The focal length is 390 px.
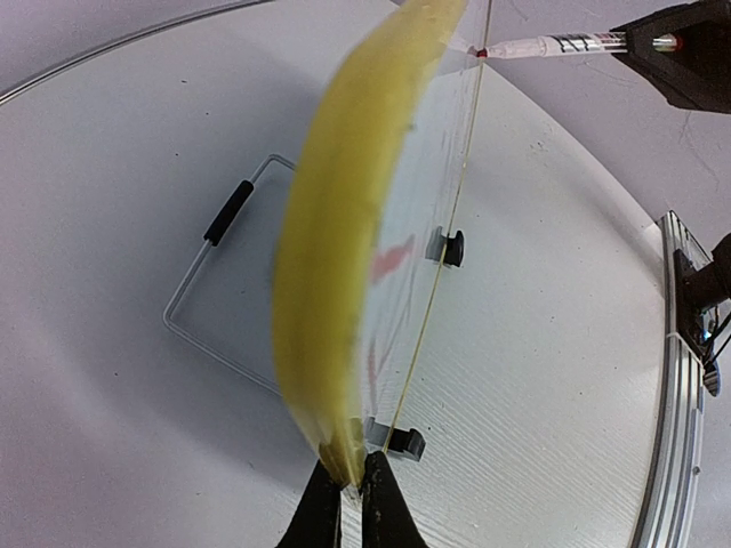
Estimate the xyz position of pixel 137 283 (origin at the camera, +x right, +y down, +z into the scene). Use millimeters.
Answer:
(-134, 10, 214)

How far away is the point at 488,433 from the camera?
0.247 m

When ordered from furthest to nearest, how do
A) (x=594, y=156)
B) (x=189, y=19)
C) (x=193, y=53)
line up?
1. (x=594, y=156)
2. (x=189, y=19)
3. (x=193, y=53)

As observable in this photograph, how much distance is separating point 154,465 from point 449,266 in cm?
25.3

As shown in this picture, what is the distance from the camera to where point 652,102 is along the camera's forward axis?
1.524 feet

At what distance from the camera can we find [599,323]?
351 millimetres

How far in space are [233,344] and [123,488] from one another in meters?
0.107

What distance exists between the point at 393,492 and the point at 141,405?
170 mm

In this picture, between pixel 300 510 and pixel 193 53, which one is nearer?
pixel 300 510

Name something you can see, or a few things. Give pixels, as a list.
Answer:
- wire stand [217, 285]

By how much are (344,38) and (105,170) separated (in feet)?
1.169

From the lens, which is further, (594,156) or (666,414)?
(594,156)

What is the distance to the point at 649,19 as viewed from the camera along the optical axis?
130 mm

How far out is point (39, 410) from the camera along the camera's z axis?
156 mm

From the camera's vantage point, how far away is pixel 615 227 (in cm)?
46.9

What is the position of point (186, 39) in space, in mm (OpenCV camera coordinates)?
(-186, -250, 350)

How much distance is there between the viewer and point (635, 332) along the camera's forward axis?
1.222 ft

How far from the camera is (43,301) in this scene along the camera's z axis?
184 millimetres
